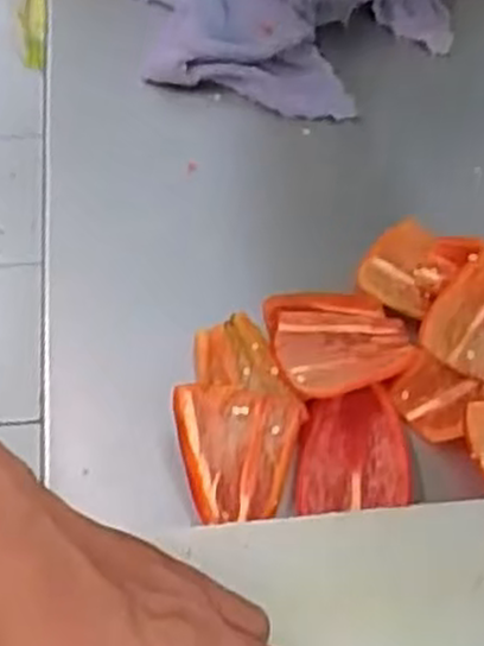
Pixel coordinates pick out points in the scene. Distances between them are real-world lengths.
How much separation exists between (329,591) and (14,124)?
1474 millimetres

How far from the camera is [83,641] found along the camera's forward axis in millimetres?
302

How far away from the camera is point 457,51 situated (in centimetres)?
62.0

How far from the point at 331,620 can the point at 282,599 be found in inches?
0.88

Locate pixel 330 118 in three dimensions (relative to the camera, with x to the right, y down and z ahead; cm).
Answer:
(5.7, -13.1, 58.7)

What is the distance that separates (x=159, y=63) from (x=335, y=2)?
0.123 metres

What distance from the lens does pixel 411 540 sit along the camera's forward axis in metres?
0.411

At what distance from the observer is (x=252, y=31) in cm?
59.4

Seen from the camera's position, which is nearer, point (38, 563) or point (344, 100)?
point (38, 563)

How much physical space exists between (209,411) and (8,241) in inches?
47.01

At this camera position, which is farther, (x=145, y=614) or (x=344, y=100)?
(x=344, y=100)

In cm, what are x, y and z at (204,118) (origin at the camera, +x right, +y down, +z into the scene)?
(-2.5, -13.7, 61.2)

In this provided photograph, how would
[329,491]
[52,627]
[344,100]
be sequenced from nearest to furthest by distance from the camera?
[52,627] → [329,491] → [344,100]

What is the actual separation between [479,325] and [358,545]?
143 millimetres

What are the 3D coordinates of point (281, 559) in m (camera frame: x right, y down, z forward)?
(0.017, 0.104, 0.408)

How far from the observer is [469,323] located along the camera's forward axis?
483mm

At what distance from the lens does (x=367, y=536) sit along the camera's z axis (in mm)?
414

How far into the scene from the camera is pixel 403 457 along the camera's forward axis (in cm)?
45.9

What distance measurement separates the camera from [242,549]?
1.345ft

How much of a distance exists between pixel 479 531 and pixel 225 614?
129 millimetres

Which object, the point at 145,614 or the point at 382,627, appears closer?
the point at 145,614

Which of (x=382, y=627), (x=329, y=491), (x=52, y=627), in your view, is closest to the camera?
(x=52, y=627)

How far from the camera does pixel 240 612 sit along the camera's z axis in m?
0.354
